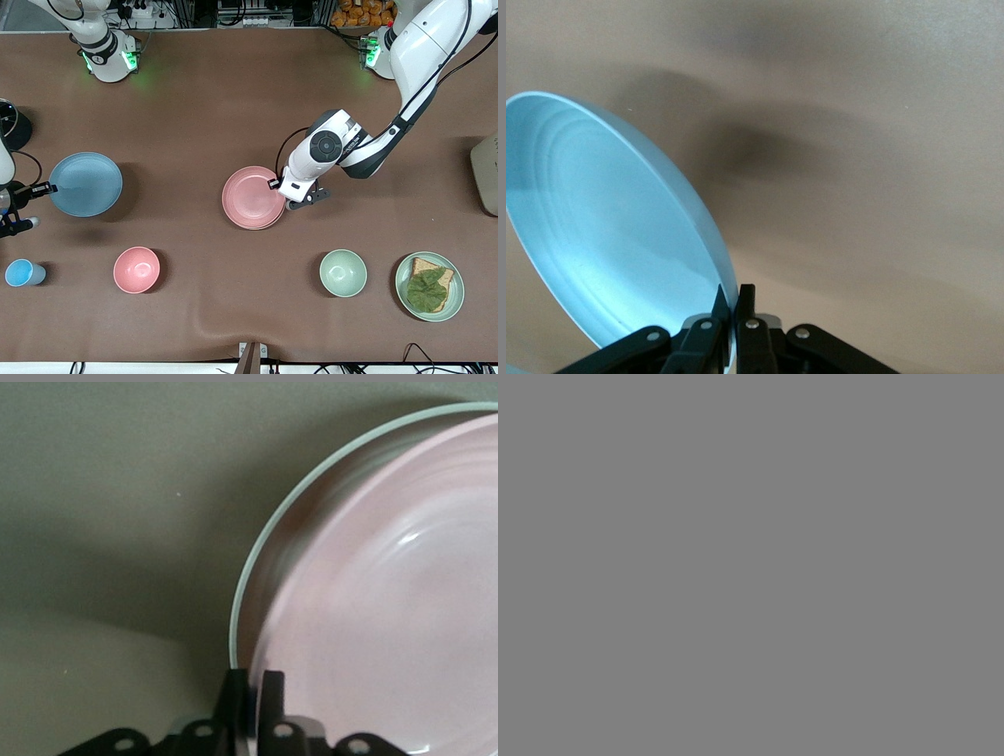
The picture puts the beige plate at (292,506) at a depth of 15.9 centimetres.
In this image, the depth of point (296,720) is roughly 13.0 centimetres.
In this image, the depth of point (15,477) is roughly 18.0 centimetres.
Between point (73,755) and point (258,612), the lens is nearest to point (73,755).
